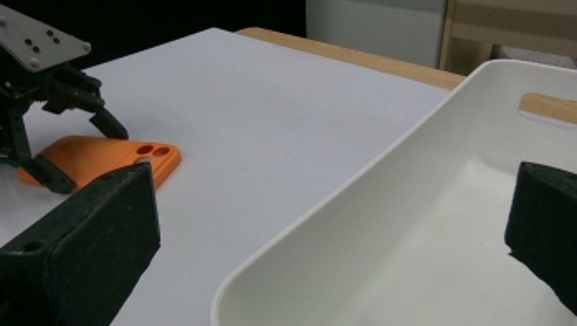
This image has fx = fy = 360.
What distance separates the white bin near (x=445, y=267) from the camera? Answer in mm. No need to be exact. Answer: 231 mm
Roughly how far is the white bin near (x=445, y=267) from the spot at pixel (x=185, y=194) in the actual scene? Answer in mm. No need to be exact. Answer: 214 mm
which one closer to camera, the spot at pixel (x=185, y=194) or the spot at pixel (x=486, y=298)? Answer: the spot at pixel (x=486, y=298)
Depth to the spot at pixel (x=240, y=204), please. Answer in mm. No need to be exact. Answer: 301 mm
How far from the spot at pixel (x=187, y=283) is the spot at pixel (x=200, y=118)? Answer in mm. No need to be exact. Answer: 232 mm
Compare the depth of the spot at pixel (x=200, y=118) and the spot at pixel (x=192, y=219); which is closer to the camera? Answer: the spot at pixel (x=192, y=219)
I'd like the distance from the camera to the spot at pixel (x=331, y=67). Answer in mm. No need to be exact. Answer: 517 mm
